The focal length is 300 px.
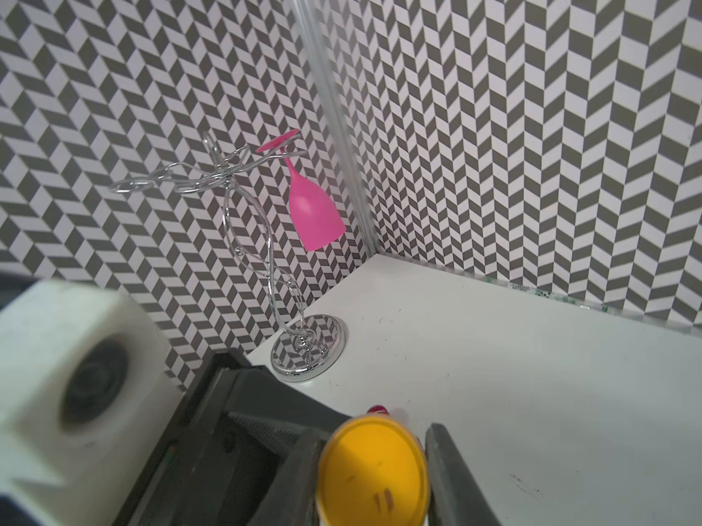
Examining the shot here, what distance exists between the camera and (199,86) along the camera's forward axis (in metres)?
0.528

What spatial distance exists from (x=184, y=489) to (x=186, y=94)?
584 millimetres

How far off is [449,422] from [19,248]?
635 millimetres

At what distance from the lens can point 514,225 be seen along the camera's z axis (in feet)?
1.603

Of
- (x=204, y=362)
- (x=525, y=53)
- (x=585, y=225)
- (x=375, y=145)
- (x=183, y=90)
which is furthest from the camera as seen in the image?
(x=375, y=145)

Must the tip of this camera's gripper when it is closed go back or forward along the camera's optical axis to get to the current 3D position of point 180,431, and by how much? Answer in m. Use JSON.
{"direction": "forward", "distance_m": 0.026}

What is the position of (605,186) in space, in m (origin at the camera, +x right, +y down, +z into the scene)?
(0.324, -0.091, 0.372)

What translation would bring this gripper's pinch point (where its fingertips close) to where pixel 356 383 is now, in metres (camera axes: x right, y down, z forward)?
(0.003, 0.129, 0.375)

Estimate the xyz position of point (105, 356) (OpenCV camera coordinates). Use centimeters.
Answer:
(-5.9, 2.1, 7.1)

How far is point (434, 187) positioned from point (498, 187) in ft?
0.417

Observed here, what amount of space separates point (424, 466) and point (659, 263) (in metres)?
0.469

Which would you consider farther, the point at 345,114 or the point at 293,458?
the point at 345,114

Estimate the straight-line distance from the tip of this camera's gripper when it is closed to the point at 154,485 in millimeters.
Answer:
81

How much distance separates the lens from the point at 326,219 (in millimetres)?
505

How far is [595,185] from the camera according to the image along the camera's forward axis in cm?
38.0

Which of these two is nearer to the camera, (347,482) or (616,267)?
(347,482)

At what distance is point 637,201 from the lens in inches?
13.94

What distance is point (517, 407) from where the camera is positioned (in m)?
0.365

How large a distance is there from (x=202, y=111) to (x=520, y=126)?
1.710ft

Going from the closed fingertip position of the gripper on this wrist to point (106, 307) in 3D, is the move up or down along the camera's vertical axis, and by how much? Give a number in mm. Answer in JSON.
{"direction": "up", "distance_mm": 45}

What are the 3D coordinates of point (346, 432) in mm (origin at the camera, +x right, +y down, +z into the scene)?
(-1, 47, 86)

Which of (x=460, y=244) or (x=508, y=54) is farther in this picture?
(x=460, y=244)

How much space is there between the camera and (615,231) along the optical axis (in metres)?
0.385

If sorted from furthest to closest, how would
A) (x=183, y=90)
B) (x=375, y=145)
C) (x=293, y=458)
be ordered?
(x=375, y=145) → (x=183, y=90) → (x=293, y=458)

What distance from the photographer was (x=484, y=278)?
589 mm

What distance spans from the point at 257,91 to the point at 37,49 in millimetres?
301

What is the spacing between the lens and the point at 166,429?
12.0 centimetres
